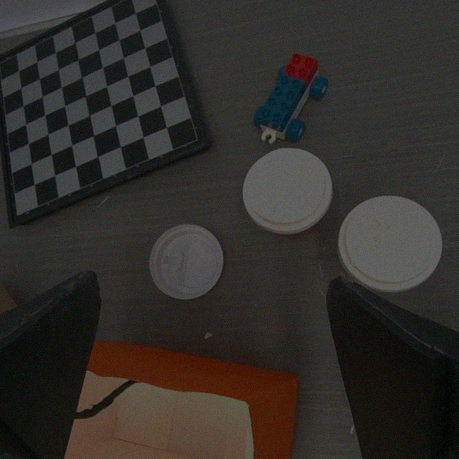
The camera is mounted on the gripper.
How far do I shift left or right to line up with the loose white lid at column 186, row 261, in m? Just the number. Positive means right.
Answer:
-0.038
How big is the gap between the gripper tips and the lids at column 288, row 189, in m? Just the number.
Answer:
0.276
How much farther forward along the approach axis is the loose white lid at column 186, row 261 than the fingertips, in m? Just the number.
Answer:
0.225
